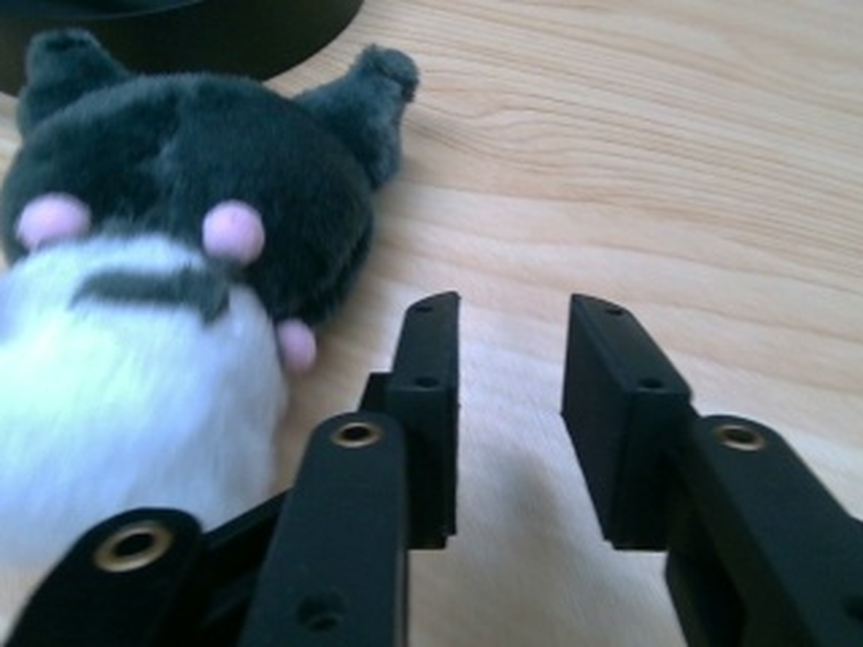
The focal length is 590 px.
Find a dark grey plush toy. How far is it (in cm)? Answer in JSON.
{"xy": [211, 163], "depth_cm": 10.6}
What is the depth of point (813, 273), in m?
0.153
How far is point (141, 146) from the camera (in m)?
0.105
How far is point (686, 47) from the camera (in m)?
0.207
